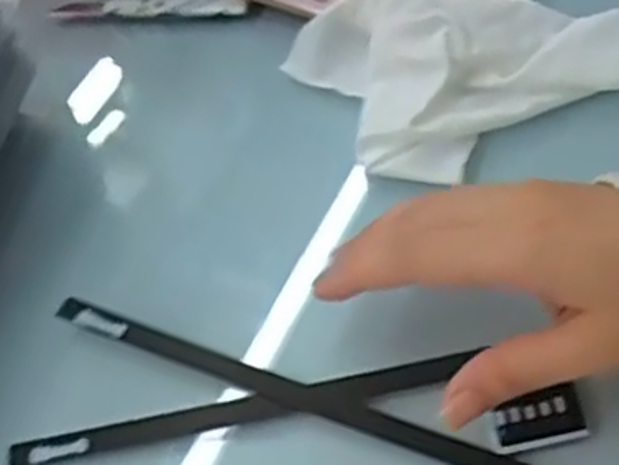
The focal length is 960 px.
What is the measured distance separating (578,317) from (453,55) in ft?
0.565

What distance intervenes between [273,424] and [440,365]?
0.070 m

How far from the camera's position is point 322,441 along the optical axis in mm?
374

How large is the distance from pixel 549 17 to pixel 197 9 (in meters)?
0.184

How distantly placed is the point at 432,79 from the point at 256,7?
0.384 ft

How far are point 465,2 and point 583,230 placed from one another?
0.628 feet

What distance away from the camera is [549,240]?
31.0cm

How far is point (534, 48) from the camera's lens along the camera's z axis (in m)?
0.451

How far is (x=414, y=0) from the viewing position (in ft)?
1.520

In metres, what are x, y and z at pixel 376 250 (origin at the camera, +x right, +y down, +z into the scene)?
(0.025, 0.007, 0.349)

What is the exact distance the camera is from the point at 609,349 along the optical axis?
31.2 centimetres

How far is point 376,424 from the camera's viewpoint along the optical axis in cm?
37.5

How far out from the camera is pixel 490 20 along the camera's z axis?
1.489 feet

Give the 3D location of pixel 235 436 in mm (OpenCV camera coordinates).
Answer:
(-28, 79, 380)

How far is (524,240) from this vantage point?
31.5 centimetres

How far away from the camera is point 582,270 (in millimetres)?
307

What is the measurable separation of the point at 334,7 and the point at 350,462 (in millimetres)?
230

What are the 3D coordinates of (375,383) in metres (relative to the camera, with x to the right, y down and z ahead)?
(0.027, 0.060, 0.384)
